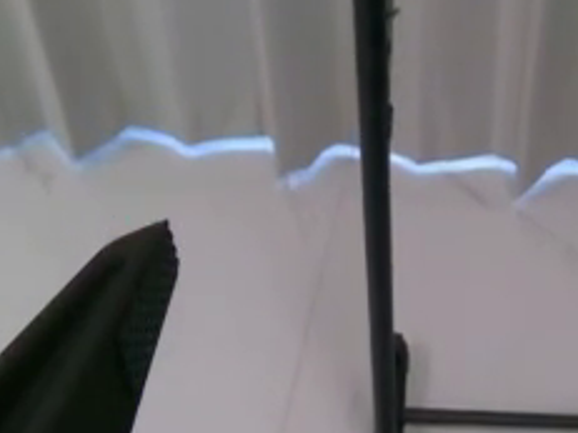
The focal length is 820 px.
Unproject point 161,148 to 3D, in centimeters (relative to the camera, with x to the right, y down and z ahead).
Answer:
(-23.3, -12.5, 162.0)

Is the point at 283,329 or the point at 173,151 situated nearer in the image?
the point at 283,329

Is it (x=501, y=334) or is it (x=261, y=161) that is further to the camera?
(x=261, y=161)

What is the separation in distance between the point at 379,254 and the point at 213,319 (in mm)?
573

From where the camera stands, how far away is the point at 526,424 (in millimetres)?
1027

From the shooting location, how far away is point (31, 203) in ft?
4.93

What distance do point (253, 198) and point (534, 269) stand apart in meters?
0.51

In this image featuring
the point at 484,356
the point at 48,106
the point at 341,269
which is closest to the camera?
the point at 484,356

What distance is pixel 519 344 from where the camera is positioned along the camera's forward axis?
115.0 centimetres

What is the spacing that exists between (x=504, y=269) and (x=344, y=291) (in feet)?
0.86

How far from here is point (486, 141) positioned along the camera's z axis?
146.8cm

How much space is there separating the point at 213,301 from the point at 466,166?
0.54 m

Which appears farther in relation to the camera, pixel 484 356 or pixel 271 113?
pixel 271 113

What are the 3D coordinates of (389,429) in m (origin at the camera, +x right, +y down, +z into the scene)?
(0.116, 0.244, 0.910)

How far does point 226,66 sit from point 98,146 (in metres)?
0.31

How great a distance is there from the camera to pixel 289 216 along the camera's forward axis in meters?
1.43

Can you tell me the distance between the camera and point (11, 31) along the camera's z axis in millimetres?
1495

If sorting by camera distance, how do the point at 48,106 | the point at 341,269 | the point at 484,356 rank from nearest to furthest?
1. the point at 484,356
2. the point at 341,269
3. the point at 48,106

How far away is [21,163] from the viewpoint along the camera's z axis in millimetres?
1598

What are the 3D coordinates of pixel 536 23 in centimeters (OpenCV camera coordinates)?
(39.3, -30.4, 125.7)

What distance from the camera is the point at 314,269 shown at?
131.7 centimetres

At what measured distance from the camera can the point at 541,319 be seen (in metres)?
1.19

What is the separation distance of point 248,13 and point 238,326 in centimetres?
52.5
